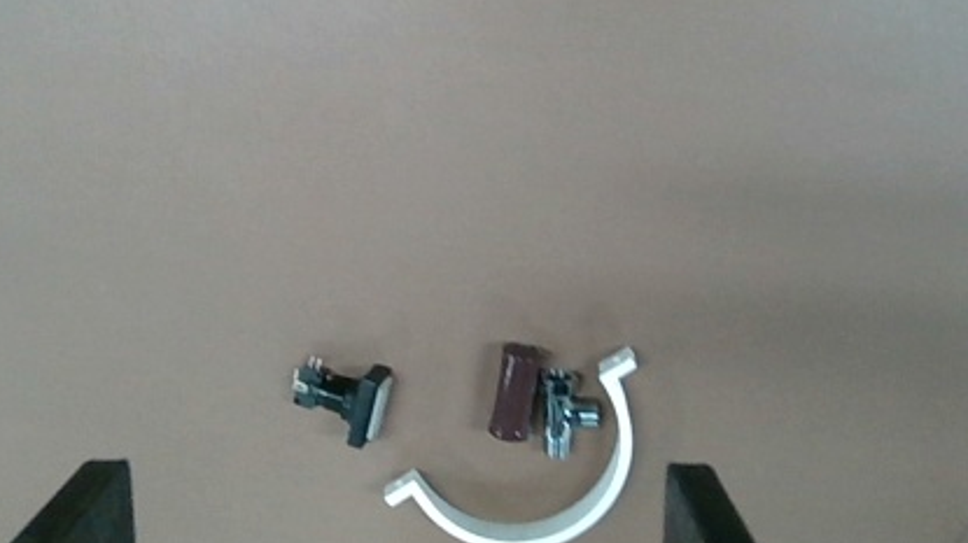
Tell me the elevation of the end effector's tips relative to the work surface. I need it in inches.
17.8 inches.
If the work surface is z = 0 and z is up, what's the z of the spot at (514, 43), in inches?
0.0 inches.
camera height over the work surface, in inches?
23.8 inches.
